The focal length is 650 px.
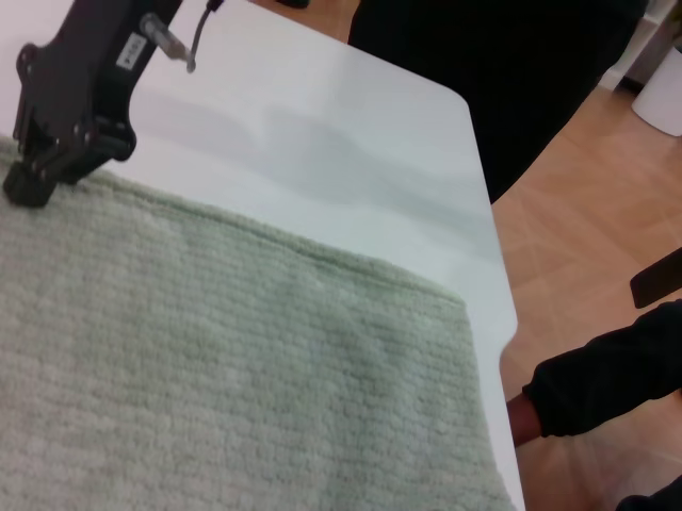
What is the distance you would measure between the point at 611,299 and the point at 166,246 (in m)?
1.591

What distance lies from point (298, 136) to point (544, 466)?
3.129ft

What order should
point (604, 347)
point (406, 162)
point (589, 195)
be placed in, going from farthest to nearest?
point (589, 195) > point (604, 347) > point (406, 162)

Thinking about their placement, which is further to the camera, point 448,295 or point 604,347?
point 604,347

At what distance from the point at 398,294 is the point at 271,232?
0.092 meters

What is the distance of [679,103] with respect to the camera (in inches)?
112.52

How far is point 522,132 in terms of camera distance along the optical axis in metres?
1.032

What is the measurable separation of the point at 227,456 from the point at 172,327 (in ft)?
0.248

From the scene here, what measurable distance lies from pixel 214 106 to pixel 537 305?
1225 mm

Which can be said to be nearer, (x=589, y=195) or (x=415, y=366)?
(x=415, y=366)

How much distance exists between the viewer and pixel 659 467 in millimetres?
1363

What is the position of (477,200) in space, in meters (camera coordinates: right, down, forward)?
(0.132, -0.053, 0.596)

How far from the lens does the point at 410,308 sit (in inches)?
16.49

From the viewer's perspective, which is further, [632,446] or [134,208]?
[632,446]

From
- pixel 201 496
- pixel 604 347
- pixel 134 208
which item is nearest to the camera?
pixel 201 496

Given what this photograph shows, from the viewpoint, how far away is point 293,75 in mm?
648

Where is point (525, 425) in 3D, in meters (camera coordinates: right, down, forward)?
(0.360, 0.314, 1.226)

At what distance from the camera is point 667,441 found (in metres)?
1.438

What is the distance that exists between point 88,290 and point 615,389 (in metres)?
1.022

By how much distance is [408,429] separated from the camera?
1.145 feet

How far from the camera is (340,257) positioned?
424 mm

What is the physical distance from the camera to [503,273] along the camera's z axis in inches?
20.41

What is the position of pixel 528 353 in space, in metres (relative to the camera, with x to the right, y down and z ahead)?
(0.426, 0.210, 1.430)
